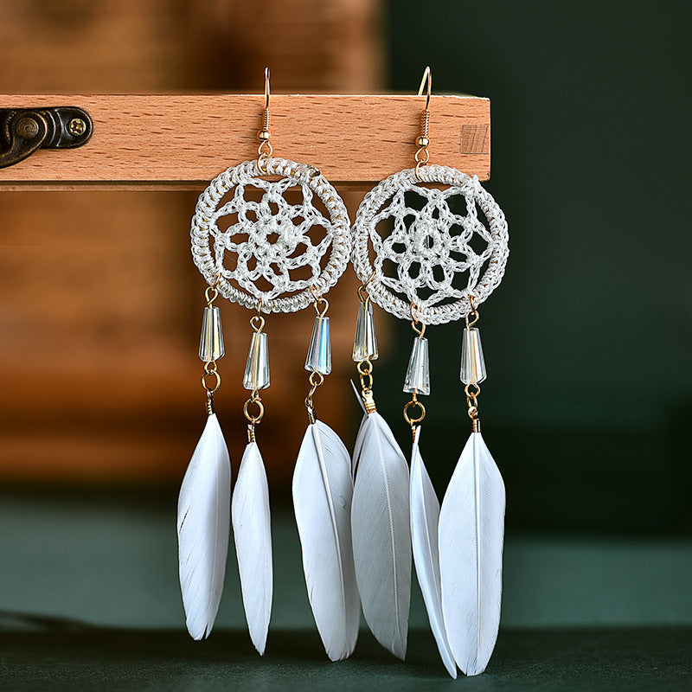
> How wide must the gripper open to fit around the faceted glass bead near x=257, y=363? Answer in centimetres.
~0.4 cm.
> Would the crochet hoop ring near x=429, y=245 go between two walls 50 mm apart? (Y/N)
Y.
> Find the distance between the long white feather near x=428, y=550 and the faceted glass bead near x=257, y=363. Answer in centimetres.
~5.0 cm.
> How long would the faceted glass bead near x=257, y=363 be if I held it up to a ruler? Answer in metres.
~0.012 m.
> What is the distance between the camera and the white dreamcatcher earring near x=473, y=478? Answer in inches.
~10.9 in.
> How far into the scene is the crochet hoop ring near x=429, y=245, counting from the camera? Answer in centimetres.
~28.0 cm.
